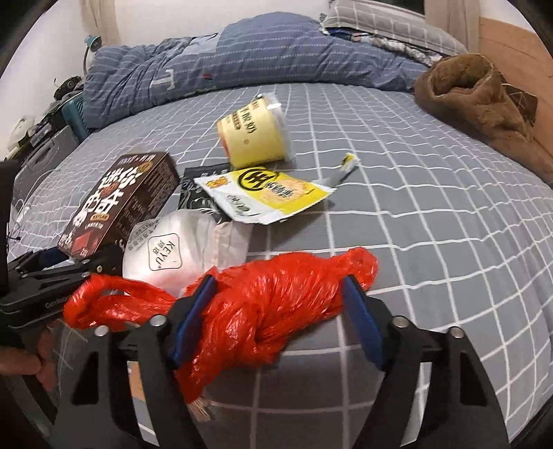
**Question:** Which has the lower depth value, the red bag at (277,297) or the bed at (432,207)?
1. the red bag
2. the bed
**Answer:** 1

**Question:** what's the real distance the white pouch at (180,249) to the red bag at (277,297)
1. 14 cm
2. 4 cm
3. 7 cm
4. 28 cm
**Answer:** 3

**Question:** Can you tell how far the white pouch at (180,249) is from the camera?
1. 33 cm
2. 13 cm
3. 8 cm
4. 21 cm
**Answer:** 2

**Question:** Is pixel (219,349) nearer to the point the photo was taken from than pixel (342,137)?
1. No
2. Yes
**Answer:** 2

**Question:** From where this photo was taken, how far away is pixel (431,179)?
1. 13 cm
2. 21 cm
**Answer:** 2

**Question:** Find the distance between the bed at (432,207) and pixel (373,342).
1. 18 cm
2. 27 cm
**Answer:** 1

